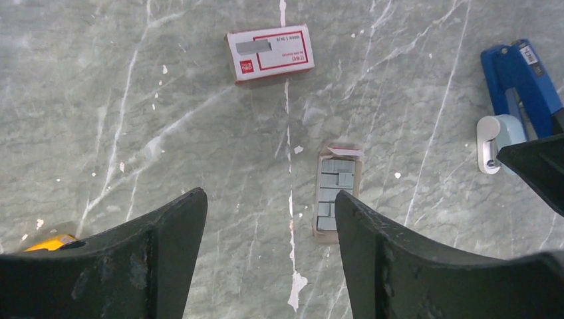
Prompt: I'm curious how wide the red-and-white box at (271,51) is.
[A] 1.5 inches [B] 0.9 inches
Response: A

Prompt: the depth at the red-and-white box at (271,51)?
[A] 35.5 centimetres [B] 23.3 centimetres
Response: B

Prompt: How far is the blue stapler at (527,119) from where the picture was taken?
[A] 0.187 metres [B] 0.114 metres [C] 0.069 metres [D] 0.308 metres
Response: D

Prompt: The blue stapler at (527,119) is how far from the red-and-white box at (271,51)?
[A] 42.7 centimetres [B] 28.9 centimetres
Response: B

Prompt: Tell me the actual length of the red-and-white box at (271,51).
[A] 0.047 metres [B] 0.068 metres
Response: B

